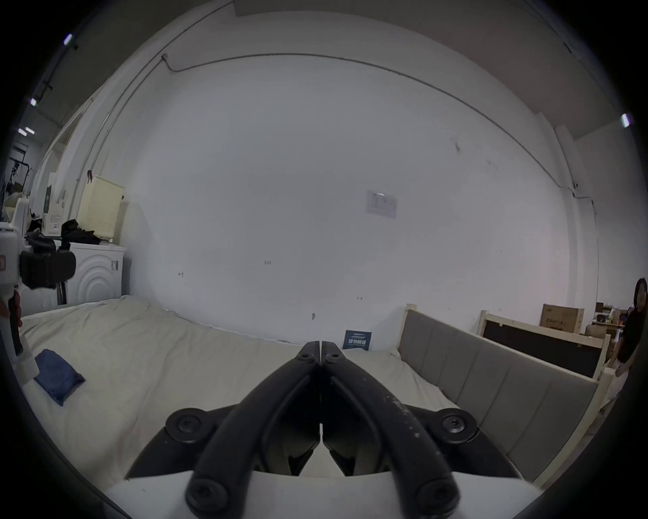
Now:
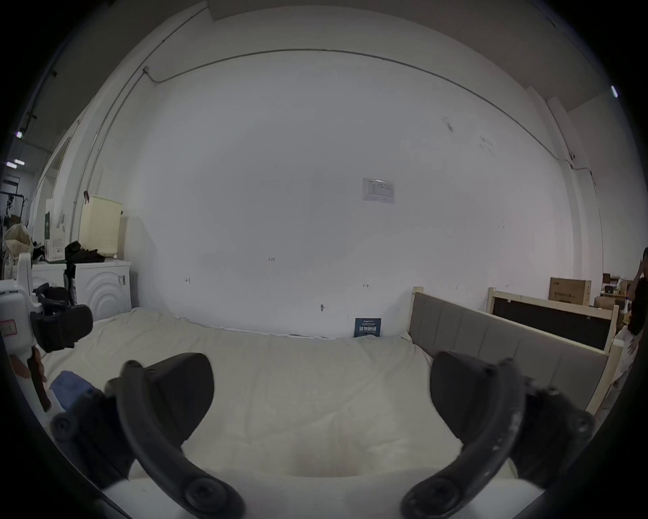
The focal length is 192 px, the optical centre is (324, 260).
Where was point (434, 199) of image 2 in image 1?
[435, 218]
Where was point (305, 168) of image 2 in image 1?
[310, 175]
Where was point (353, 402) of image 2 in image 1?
hidden
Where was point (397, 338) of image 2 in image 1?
[386, 353]
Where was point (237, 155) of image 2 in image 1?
[245, 154]
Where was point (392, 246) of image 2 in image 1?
[389, 261]
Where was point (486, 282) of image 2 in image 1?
[480, 306]
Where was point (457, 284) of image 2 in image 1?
[451, 304]
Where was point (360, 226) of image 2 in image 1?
[360, 238]
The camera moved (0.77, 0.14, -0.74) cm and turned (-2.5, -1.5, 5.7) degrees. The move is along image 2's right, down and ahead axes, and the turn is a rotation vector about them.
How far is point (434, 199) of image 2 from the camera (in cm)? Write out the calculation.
Same point in image 1: (435, 218)
Lens distortion: too large to triangulate
Estimated depth: about 121.8 cm
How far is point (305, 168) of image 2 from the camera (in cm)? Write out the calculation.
Same point in image 1: (310, 175)
Lens distortion: too large to triangulate
Estimated depth: about 117.2 cm
